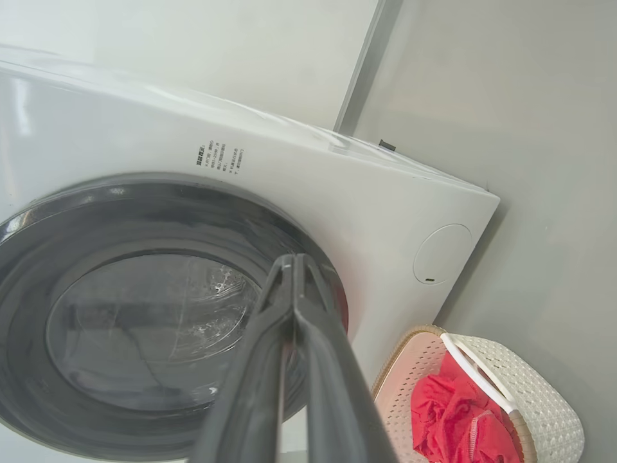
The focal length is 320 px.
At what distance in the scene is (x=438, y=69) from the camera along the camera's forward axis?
78.6 centimetres

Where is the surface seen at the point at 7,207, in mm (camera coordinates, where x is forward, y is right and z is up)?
(327, -319, 26)

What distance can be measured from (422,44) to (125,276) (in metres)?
0.90

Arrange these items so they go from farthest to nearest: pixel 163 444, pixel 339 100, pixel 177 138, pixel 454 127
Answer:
pixel 339 100, pixel 454 127, pixel 163 444, pixel 177 138

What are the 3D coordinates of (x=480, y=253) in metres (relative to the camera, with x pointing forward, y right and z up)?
(0.562, 0.306, -0.038)

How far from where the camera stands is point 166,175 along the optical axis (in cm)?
35.0

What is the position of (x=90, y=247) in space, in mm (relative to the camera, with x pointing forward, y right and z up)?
(354, -247, -18)

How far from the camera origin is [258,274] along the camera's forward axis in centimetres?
42.4

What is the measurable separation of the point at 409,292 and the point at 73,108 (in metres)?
0.51

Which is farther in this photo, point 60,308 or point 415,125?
point 415,125

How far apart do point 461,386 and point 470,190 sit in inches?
11.46

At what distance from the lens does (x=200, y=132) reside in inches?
14.00

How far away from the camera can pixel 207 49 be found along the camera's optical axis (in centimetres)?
88.2

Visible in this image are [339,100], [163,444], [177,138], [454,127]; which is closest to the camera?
[177,138]

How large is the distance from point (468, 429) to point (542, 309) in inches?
7.83

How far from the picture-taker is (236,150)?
14.66 inches

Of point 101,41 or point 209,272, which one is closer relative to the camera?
point 209,272

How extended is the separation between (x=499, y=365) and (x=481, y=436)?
9.2 centimetres

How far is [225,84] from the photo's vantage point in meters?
0.93

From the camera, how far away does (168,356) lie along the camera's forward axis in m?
0.50

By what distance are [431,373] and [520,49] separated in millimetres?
583

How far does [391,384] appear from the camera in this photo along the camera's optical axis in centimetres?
49.9
